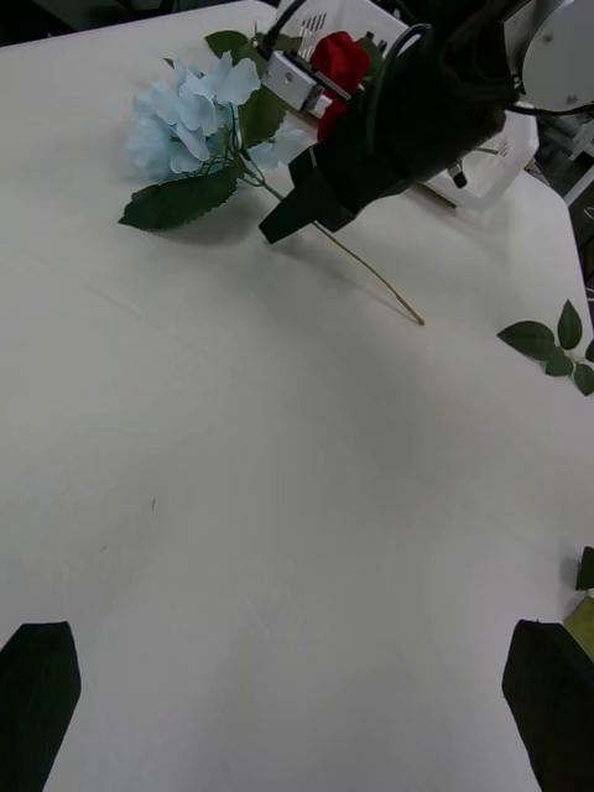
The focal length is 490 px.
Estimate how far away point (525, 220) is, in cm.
78.6
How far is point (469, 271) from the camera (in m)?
0.59
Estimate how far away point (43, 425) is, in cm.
26.3
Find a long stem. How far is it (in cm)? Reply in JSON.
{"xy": [265, 186], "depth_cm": 48.8}
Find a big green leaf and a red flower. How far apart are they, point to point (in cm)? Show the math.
Big green leaf: pixel (170, 204), depth: about 39.6 cm
Red flower: pixel (340, 58), depth: about 64.9 cm
Difference across the image: about 34.2 cm
Depth difference = 64.9 - 39.6 = 25.3 cm
Total distance = sqrt(difference across the image^2 + depth difference^2) = sqrt(34.2^2 + 25.3^2) = 42.5 cm
